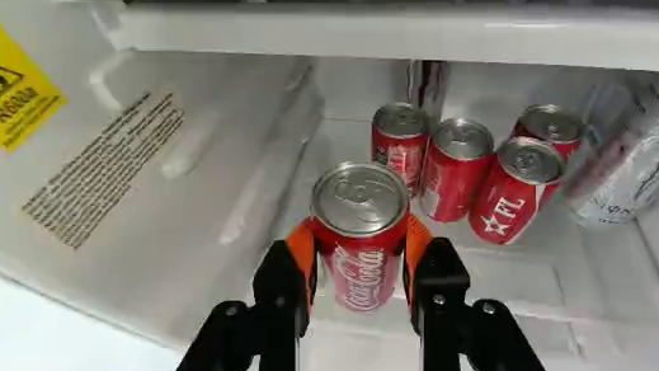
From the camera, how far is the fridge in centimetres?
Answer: approx. 12.0 cm
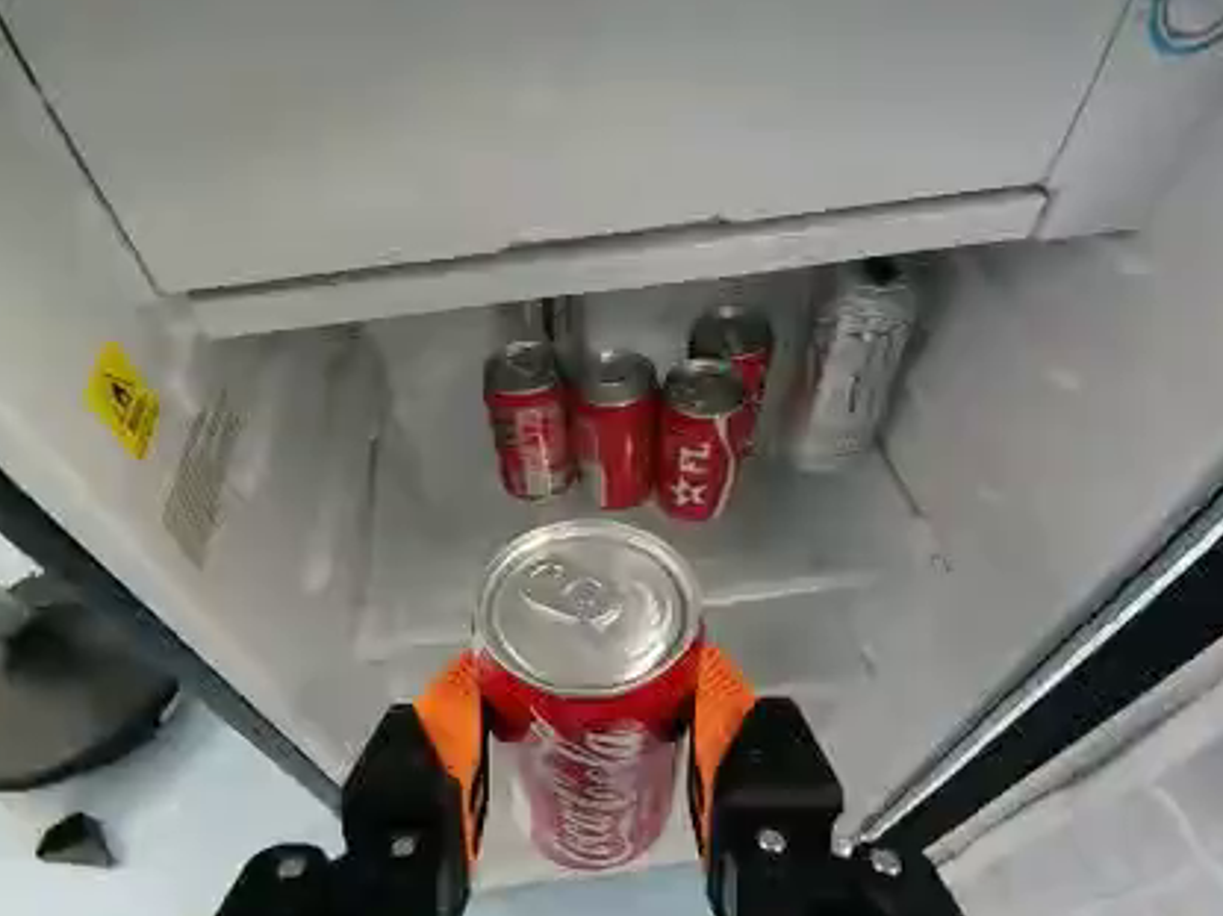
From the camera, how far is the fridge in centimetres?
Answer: approx. 21.2 cm
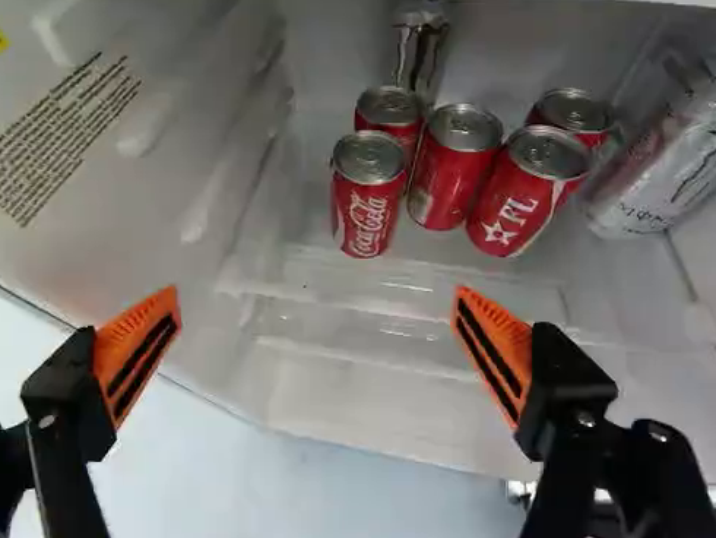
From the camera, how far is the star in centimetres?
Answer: approx. 28.6 cm
